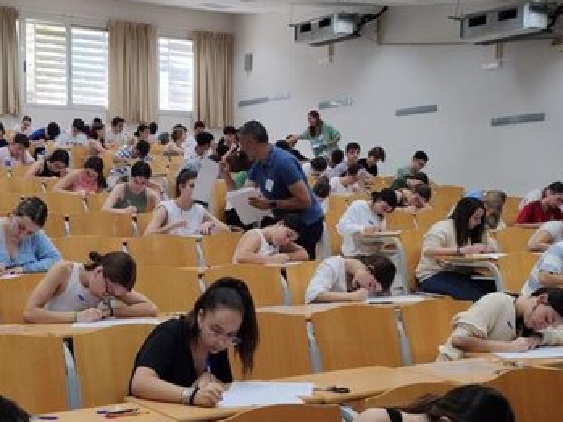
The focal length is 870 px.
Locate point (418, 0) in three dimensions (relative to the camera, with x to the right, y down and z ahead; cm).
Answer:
(207, -321, 1385)

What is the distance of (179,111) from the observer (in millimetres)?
18334

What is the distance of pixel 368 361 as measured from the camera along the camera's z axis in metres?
4.42

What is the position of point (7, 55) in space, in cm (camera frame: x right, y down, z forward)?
(-497, -284, 1547)

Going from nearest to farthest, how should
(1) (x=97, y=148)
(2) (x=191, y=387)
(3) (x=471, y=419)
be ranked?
(3) (x=471, y=419), (2) (x=191, y=387), (1) (x=97, y=148)

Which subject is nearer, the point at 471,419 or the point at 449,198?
the point at 471,419

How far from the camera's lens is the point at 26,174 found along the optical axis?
30.2 feet

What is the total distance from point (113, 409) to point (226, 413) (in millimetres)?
394

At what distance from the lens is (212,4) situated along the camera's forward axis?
16.2m

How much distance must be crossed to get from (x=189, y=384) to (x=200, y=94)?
15.6 m

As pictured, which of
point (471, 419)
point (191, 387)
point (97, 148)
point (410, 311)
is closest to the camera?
point (471, 419)

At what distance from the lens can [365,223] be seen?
26.4ft

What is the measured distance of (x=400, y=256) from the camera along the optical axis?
7556 millimetres

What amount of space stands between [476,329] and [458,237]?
2.51 meters

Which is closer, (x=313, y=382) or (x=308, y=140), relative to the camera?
(x=313, y=382)

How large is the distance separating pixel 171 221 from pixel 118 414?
4243mm

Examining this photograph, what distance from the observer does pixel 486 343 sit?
4.50 m

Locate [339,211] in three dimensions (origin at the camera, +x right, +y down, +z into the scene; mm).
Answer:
(622, 14, 9614)

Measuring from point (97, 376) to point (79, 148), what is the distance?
360 inches

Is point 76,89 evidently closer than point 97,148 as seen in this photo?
No

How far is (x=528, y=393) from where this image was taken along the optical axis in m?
3.35

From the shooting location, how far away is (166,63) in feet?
59.7

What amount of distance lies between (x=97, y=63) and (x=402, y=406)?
50.4 feet
